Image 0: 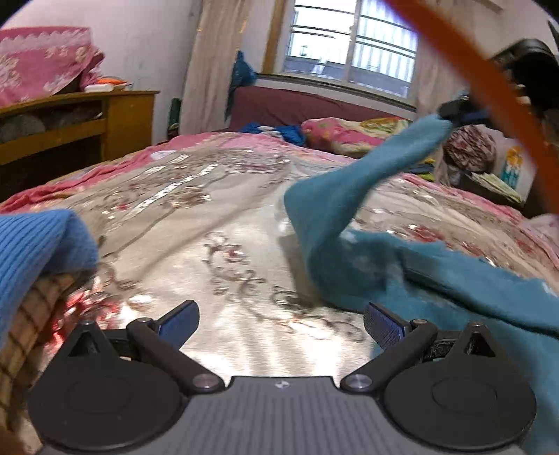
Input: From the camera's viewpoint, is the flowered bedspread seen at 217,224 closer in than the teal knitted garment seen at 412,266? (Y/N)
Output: N.
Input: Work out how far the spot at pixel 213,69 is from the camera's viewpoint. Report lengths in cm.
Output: About 180.5 cm.
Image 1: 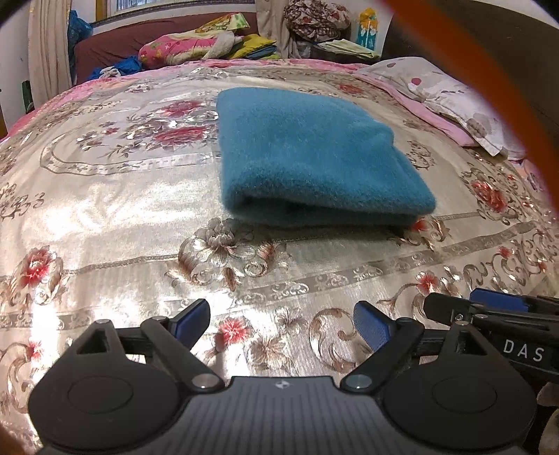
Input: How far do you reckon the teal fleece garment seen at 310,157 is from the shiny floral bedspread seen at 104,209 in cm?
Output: About 23.1 cm.
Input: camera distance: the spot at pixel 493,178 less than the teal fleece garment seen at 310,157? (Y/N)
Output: N.
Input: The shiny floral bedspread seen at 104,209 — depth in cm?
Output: About 24.4 cm.
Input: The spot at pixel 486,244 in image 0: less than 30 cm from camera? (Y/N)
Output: N.
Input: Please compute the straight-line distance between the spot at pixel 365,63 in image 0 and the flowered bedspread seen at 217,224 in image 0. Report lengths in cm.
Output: About 250.2 cm.
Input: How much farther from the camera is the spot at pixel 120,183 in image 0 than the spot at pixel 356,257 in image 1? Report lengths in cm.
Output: 20.5 cm.
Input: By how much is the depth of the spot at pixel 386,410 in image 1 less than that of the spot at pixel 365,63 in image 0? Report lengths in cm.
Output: 191.7 cm.
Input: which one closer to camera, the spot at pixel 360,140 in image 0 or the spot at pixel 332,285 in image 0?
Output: The spot at pixel 332,285 in image 0.
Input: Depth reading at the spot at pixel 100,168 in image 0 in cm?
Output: About 50.7 cm.
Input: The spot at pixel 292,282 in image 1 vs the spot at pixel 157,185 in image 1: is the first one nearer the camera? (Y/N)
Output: Y.
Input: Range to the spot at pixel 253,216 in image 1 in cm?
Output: About 22.8 cm.
